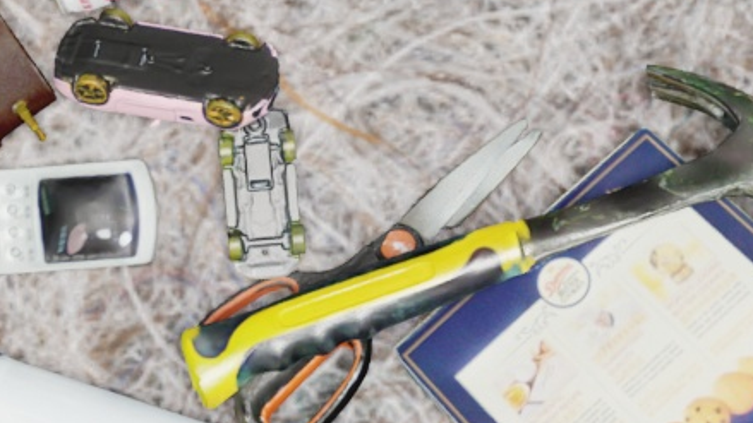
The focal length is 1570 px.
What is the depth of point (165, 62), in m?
0.820
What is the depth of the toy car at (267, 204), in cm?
84.2
